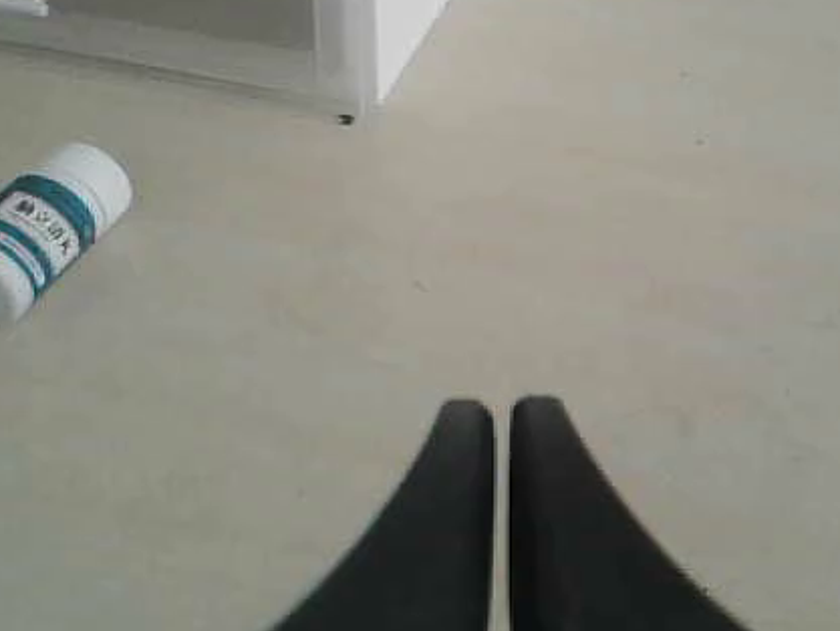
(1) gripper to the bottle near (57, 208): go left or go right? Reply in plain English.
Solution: Relative to my fingers, the bottle near (57, 208) is on my left.
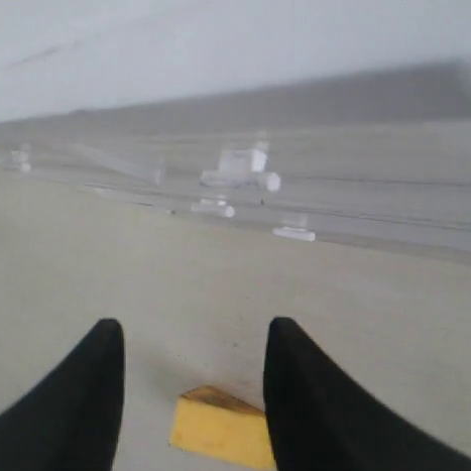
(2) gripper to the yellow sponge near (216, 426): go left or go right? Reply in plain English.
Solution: Relative to my fingers, the yellow sponge near (216, 426) is on my right.
